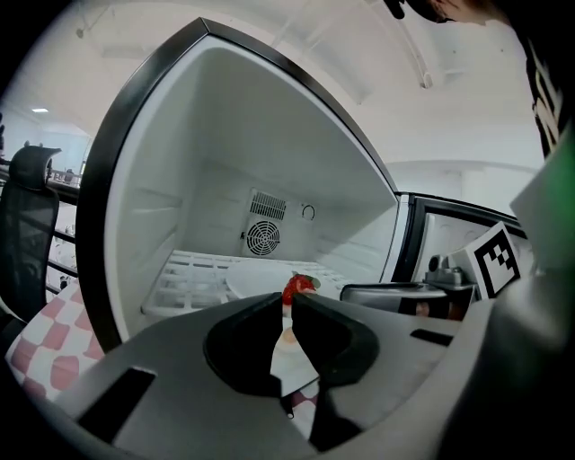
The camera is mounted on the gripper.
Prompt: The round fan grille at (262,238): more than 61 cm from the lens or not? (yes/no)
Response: no

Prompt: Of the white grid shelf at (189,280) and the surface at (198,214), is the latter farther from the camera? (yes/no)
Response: yes

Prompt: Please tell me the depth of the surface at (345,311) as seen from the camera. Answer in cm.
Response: Around 6.8 cm.

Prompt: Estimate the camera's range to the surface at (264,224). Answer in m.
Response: 0.297 m.

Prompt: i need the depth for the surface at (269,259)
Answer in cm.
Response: Looks like 31.9 cm.

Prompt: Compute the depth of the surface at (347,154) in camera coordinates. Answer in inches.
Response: The camera is 5.6 in from the surface at (347,154).

